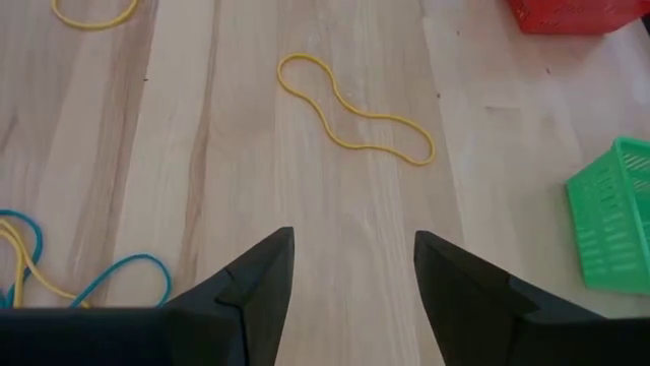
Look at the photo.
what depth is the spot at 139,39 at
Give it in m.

0.25 meters

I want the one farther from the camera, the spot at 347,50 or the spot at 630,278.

The spot at 347,50

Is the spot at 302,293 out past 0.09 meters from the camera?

Yes

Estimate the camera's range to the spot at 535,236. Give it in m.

0.26 meters

